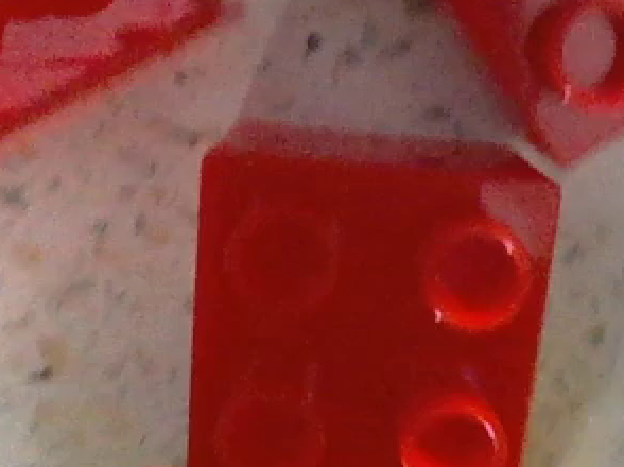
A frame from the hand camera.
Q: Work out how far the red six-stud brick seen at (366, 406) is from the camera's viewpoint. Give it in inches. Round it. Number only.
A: 3
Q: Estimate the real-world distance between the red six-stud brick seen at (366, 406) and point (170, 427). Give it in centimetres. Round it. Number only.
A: 3
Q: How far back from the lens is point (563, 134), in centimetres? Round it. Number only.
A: 7
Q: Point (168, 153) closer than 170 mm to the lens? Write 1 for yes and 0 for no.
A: 1
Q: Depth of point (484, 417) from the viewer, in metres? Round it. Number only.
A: 0.07
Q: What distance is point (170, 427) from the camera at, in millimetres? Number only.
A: 99
